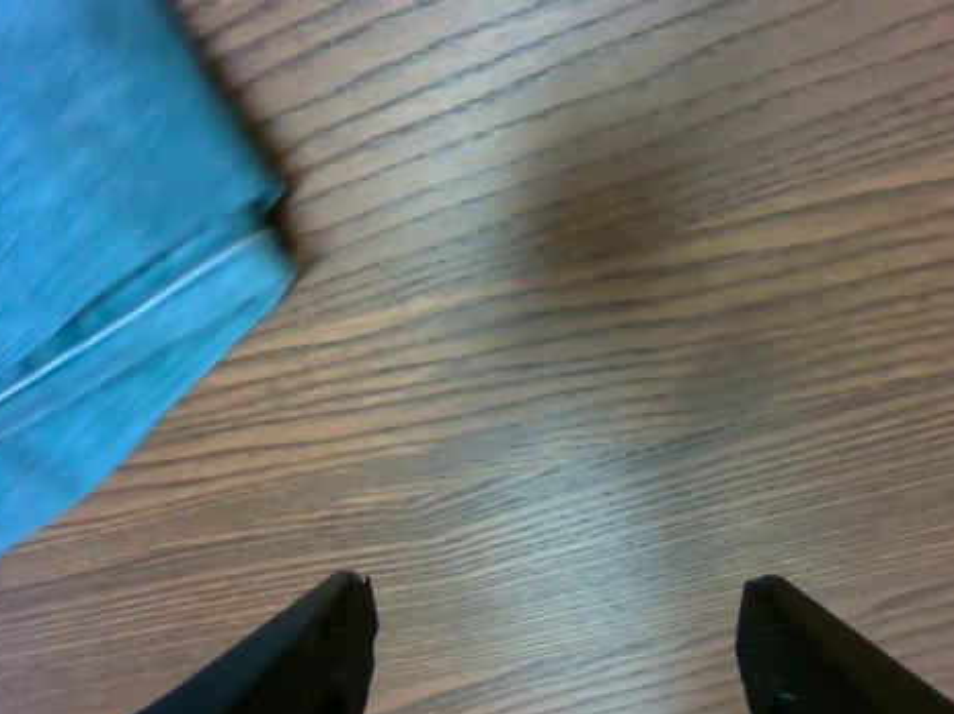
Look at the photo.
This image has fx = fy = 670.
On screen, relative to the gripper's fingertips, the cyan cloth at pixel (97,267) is higher.
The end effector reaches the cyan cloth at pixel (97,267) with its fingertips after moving 15cm to the left, 1cm up and 14cm forward.
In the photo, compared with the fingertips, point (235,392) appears higher.
